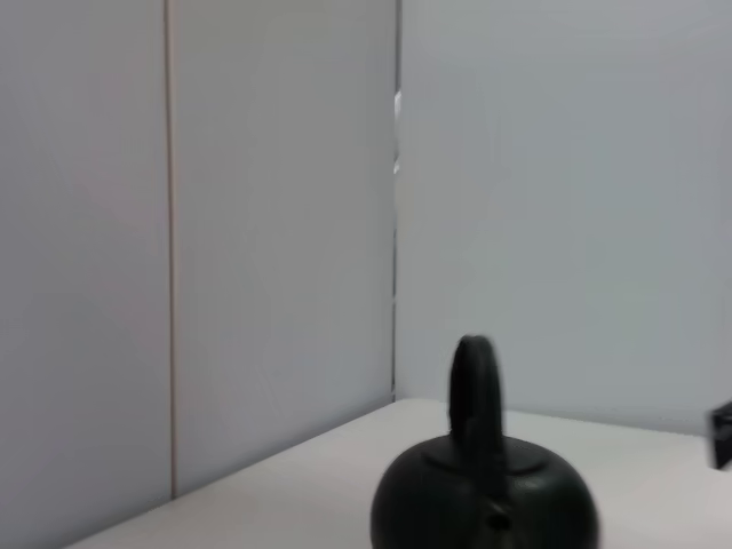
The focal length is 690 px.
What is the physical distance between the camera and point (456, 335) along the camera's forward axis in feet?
2.892

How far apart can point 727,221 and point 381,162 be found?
386 mm

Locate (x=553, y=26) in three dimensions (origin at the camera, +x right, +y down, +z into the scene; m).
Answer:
(0.220, -0.283, 0.793)

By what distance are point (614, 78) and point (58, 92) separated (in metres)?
0.572

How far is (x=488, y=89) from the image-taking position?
834mm

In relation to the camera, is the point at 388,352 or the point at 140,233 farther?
the point at 388,352

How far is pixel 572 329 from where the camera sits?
32.10 inches

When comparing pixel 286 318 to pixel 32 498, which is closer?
pixel 32 498

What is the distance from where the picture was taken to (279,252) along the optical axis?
27.05 inches

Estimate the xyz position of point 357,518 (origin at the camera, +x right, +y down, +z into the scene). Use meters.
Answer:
(-0.001, 0.186, 0.539)

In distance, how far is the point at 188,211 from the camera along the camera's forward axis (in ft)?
1.888

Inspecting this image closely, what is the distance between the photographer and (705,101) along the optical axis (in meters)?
0.728

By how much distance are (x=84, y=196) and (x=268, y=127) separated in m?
0.218

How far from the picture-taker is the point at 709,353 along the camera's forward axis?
29.60 inches

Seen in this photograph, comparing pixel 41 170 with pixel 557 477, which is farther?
pixel 41 170

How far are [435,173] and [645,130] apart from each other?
0.244 m

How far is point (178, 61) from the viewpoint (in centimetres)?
55.8

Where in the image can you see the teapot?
(484, 503)
